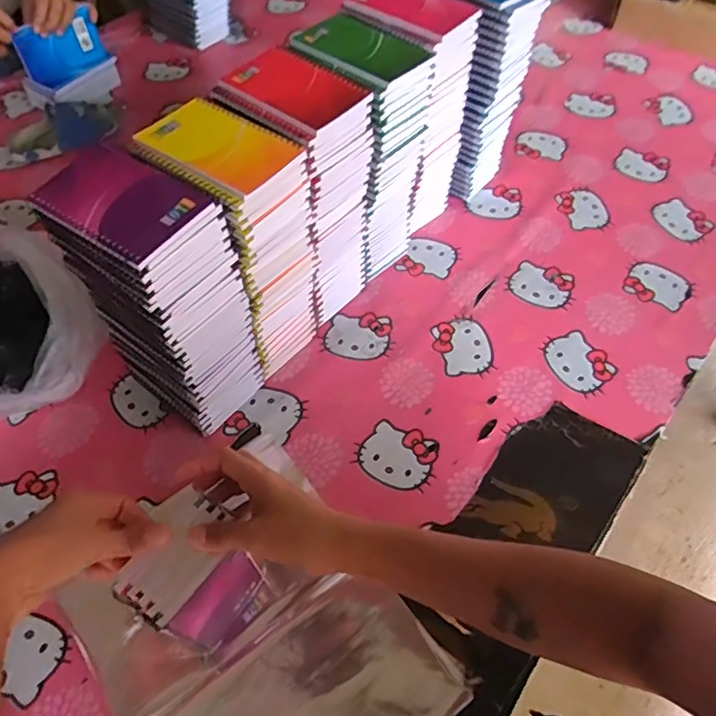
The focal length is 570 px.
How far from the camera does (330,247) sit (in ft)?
2.108

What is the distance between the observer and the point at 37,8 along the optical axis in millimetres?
917

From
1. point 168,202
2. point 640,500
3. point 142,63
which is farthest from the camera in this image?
point 640,500

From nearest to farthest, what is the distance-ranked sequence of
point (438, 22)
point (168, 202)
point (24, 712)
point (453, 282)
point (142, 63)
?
point (168, 202), point (24, 712), point (438, 22), point (453, 282), point (142, 63)

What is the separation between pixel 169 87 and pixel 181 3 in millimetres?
163

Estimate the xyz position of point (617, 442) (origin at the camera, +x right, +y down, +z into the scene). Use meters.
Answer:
(0.294, 0.096, 0.651)

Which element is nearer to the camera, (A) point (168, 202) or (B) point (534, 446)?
(A) point (168, 202)

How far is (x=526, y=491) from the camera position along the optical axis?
61.5 cm

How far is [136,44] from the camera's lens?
111.5 cm

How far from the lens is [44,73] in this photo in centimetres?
96.9

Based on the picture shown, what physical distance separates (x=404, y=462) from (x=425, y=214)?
0.366 m

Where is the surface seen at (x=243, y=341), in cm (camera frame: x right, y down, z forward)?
(-12.0, -1.8, 59.8)

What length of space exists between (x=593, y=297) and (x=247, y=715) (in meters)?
0.624

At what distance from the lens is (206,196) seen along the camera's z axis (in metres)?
0.456

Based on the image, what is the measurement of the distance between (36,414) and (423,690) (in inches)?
20.19

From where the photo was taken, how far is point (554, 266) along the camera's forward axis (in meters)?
0.794

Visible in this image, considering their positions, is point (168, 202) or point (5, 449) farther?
point (5, 449)

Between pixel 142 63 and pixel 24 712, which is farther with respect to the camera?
pixel 142 63

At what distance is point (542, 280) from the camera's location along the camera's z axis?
30.84 inches

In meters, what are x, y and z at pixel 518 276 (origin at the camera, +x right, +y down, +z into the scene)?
(0.220, -0.111, 0.787)

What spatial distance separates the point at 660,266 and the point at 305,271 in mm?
512

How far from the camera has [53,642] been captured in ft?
1.736

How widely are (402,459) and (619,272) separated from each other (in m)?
0.423
